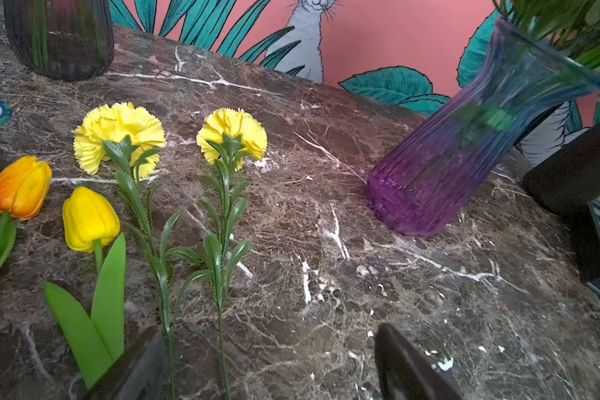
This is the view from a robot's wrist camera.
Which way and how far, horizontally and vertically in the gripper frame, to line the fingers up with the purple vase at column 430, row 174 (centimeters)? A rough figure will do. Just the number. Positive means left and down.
(-18, 6)
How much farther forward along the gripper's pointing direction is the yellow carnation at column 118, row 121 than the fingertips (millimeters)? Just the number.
179
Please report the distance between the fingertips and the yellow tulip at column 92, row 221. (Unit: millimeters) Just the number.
167
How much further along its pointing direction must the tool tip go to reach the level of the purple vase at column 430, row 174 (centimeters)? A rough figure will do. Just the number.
22
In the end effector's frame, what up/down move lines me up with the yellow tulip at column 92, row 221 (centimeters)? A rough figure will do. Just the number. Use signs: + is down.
3
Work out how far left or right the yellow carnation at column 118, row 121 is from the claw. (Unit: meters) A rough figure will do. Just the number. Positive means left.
0.13
